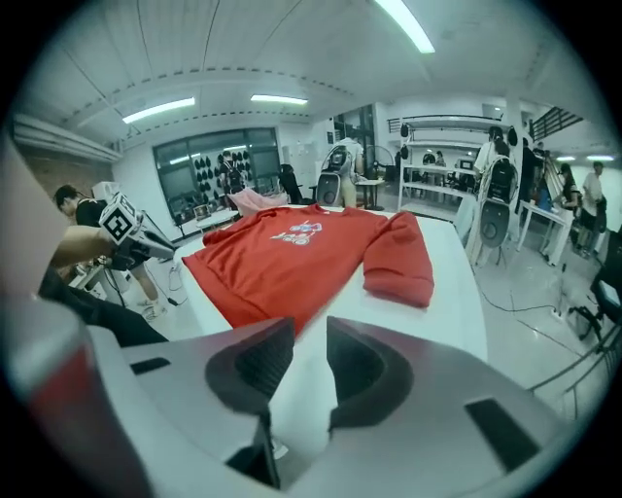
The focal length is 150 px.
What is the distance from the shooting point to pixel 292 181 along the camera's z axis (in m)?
2.148

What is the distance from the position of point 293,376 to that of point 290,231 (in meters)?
0.361

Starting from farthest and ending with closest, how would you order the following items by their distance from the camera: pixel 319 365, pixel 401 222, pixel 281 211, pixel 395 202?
pixel 395 202 > pixel 281 211 > pixel 401 222 > pixel 319 365

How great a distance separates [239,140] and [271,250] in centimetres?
486.8

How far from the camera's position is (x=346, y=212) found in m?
0.493

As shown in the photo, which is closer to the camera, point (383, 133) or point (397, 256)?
point (397, 256)

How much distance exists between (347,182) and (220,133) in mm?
4060

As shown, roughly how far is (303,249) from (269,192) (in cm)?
479.1

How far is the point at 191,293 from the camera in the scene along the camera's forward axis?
0.804 ft

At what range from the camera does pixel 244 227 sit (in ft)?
1.562

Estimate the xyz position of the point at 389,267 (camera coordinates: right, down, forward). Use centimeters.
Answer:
(12.6, 3.3, 21.6)

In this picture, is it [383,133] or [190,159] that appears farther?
[383,133]

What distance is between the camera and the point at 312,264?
26.4cm

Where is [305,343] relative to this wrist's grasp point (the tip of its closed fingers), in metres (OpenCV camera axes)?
(0.002, 0.057, 0.043)

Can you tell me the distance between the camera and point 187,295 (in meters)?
0.242

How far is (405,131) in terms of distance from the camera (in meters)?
1.936

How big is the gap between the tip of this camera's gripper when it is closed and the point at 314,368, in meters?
0.072

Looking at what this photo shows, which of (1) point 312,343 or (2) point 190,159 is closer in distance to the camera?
(1) point 312,343

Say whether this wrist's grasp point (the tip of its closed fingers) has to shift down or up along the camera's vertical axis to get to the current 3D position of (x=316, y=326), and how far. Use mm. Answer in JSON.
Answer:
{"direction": "down", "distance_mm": 45}

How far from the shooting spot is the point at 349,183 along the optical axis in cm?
174.9

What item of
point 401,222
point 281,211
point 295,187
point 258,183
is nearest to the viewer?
point 401,222

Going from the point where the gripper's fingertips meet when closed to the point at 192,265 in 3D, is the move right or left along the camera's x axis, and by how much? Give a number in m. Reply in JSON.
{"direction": "left", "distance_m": 0.291}

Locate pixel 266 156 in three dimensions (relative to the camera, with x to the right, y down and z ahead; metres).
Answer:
(-1.366, -2.882, 4.111)

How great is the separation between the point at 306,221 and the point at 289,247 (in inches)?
7.14

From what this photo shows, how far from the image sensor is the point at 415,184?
92.22 inches

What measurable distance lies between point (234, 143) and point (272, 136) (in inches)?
48.87

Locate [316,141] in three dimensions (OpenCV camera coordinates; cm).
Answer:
(22.5, -371.6, 450.6)
